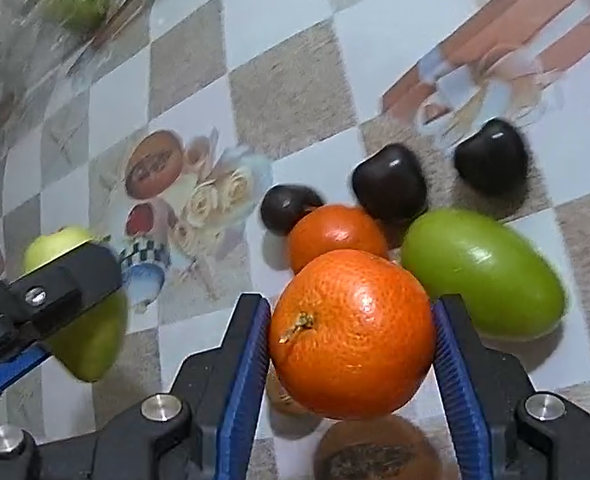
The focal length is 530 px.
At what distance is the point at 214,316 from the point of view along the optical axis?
244 millimetres

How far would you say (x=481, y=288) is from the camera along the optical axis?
14.5cm

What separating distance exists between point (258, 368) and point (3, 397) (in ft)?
1.169

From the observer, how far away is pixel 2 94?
1.595 ft

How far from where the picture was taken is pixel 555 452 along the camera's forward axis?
2.55 inches

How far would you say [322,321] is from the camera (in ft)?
0.351

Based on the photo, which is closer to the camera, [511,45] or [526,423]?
[526,423]

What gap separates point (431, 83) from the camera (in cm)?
19.8

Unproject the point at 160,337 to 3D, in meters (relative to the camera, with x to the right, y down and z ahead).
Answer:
(-0.070, 0.051, 0.263)

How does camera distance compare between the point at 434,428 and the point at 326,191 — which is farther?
the point at 326,191

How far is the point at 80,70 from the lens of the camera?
371 mm

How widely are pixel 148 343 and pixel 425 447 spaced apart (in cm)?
15.4

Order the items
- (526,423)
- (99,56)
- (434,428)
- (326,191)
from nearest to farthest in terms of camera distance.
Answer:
(526,423) → (434,428) → (326,191) → (99,56)

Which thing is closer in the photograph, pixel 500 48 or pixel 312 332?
pixel 312 332

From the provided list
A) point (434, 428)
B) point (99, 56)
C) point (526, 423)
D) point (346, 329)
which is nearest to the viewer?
point (526, 423)

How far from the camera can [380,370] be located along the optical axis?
104mm

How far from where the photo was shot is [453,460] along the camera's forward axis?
16.7cm

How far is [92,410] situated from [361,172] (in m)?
0.218

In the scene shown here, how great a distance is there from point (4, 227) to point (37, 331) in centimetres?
31.8

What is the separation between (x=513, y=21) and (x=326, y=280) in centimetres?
14.0

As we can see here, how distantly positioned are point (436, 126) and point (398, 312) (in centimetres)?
11.1

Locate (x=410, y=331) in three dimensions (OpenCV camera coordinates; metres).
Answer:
(0.023, 0.019, 0.106)

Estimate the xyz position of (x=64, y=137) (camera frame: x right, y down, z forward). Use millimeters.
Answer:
(-173, -71, 361)
